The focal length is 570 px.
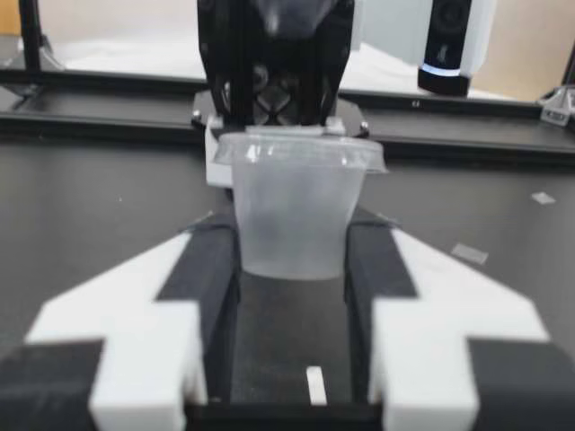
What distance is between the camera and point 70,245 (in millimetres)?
437

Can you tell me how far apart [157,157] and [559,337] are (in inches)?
16.27

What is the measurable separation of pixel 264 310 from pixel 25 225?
0.216 m

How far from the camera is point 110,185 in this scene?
535 mm

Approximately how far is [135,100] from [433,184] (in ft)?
1.323

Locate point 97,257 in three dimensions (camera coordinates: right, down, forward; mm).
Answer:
(-139, 25, 426)

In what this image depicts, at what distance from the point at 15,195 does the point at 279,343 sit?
11.51 inches

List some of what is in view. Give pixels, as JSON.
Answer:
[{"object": "cup", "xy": [292, 210]}]

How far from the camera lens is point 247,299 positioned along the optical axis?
391mm

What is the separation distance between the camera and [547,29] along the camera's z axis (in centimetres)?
88.5

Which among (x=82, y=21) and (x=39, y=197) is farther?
(x=82, y=21)

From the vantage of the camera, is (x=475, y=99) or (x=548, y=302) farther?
(x=475, y=99)

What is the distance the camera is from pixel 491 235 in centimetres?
51.0

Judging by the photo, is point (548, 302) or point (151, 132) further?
point (151, 132)

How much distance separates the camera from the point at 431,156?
662mm

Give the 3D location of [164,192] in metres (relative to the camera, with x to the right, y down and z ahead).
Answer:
(-0.111, -0.029, 0.530)

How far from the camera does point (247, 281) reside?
16.21 inches

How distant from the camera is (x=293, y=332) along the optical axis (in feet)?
1.198
